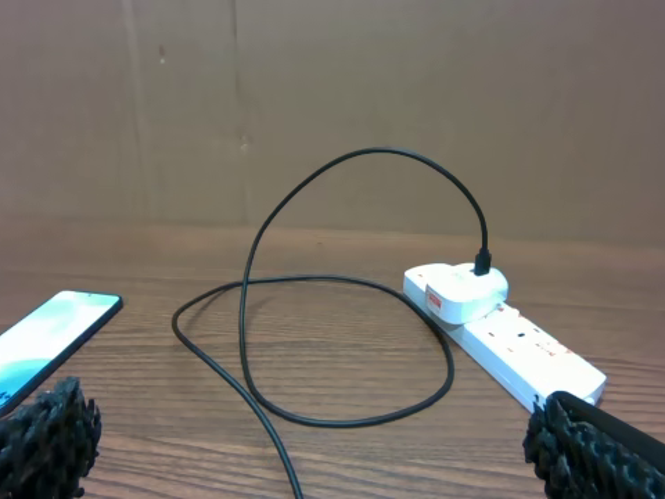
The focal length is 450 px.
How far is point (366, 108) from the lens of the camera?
575 millimetres

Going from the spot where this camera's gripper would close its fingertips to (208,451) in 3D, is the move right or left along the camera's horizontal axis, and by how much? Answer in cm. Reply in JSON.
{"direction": "left", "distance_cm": 8.2}

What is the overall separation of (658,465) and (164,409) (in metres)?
0.33

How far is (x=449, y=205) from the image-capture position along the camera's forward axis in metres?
0.62

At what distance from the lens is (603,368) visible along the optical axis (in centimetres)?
38.4

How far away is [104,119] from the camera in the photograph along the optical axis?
1.998ft

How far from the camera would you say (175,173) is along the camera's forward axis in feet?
2.08

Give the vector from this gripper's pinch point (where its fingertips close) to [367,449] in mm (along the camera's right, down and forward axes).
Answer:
(26, 102, 211)

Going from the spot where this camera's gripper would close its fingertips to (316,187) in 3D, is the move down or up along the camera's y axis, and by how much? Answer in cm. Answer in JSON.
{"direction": "up", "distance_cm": 12.0}

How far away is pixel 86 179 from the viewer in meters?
0.65

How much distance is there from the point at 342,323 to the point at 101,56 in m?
0.47

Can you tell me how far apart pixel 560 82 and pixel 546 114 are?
0.127 feet

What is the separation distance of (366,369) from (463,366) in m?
0.08

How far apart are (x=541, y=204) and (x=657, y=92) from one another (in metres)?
0.18

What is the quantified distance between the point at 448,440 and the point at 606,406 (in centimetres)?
13.2

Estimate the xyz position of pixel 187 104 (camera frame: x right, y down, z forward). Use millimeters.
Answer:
(-192, -192, 591)

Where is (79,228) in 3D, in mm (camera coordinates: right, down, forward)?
(-365, -31, 639)

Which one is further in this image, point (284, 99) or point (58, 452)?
point (284, 99)

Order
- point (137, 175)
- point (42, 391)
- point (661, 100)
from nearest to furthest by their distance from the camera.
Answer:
point (42, 391)
point (661, 100)
point (137, 175)

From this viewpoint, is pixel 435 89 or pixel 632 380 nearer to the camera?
pixel 632 380

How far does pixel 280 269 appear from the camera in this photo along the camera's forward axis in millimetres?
534

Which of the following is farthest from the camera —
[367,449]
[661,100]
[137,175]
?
[137,175]

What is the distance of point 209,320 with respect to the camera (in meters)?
0.44

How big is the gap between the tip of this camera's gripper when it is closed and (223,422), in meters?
0.26

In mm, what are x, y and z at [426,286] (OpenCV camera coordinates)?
(85, 33, 411)

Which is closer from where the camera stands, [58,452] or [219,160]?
[58,452]

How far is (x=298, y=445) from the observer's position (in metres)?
0.31
